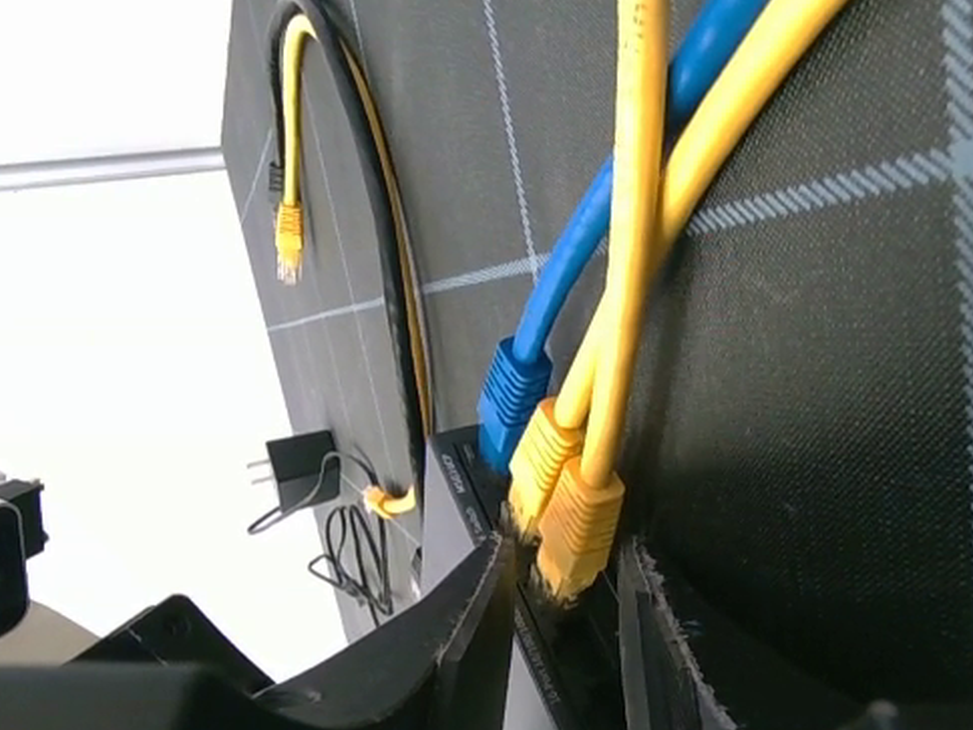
If the photo were rotated 90 degrees counterclockwise, would the yellow plug at x=288, y=236 appear below or above the small connector at x=579, y=519?
Options: below | above
Answer: below
If you set aside whichever of the yellow plug at x=288, y=236 and the small connector at x=579, y=519 is farther from the camera, is the small connector at x=579, y=519 what remains?
Options: yes | no
Answer: yes
Approaching the yellow plug at x=288, y=236 to sweep it over to the small connector at x=579, y=519: come at it from the left or right, in camera terms?
Options: left | right
Answer: left
